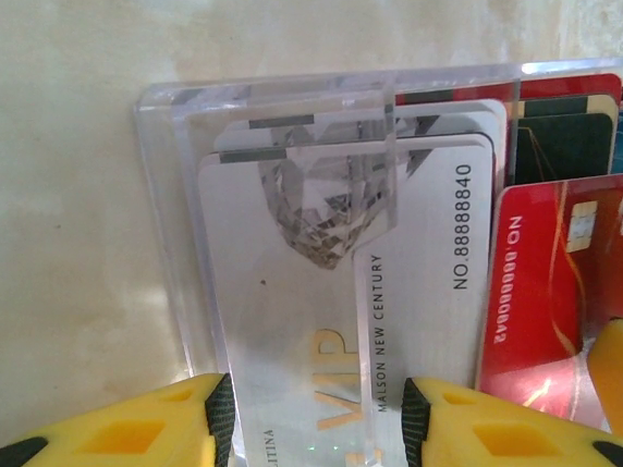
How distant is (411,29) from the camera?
0.140 metres

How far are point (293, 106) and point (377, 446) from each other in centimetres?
7.9

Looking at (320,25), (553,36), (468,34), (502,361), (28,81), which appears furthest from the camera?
(553,36)

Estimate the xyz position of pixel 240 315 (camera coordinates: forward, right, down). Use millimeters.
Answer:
(92, -15, 17)

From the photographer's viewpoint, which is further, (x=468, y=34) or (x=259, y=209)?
(x=468, y=34)

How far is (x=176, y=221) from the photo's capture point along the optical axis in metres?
0.091

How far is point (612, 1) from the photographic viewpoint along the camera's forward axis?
0.307 metres

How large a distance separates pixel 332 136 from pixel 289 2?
0.045 meters

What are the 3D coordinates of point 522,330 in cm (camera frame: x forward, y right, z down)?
(8.9, 4.5, 2.0)

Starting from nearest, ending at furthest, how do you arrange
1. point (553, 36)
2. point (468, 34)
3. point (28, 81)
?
point (28, 81) → point (468, 34) → point (553, 36)

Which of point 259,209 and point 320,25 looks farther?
point 320,25

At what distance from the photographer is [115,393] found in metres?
0.088

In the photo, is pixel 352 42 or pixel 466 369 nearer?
pixel 466 369

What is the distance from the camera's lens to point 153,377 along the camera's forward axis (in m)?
0.093

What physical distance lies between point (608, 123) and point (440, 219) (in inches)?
1.72

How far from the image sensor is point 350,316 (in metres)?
0.090

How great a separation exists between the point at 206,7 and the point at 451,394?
0.091 m

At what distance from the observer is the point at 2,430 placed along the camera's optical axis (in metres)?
0.074

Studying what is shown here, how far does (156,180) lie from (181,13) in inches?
1.31

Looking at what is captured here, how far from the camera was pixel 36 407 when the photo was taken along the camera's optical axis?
7.8cm

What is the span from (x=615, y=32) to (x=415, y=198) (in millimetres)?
361

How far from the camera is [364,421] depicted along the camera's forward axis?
9.8 cm

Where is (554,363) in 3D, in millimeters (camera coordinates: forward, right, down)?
(95, 55, 29)
